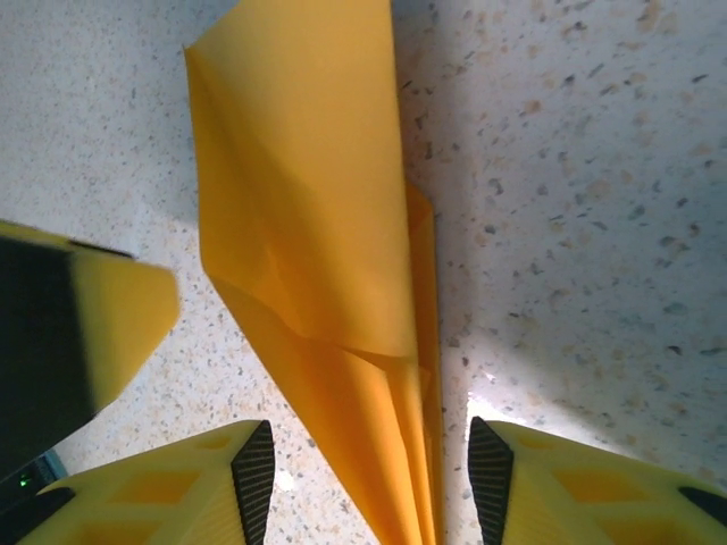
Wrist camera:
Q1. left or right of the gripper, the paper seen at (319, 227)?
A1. Left.

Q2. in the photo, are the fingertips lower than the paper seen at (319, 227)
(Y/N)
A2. Y.

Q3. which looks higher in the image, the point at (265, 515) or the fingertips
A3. The fingertips.

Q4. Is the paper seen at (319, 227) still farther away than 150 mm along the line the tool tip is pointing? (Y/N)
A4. N.

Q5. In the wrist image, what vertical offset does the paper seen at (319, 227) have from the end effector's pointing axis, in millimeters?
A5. 22 mm up.

